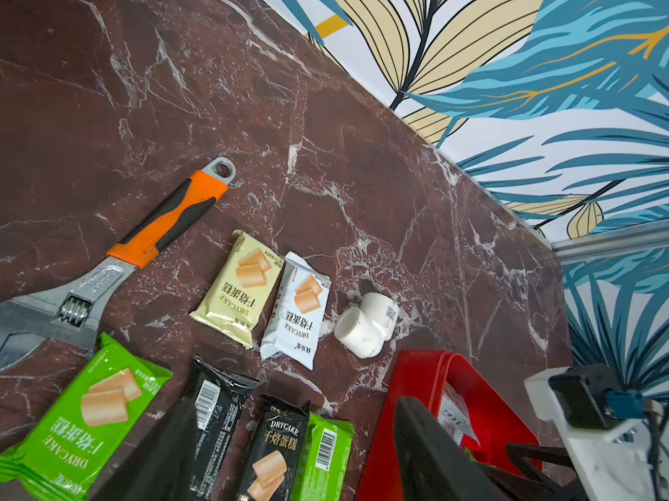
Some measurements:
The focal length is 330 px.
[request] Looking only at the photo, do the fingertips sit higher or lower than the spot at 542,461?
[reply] Higher.
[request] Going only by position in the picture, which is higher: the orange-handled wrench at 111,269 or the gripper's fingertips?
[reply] The orange-handled wrench at 111,269.
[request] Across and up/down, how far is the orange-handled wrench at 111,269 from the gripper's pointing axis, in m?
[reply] 0.122m left and 0.035m down.
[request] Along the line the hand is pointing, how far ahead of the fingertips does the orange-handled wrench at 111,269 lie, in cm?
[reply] Roughly 12.1cm.
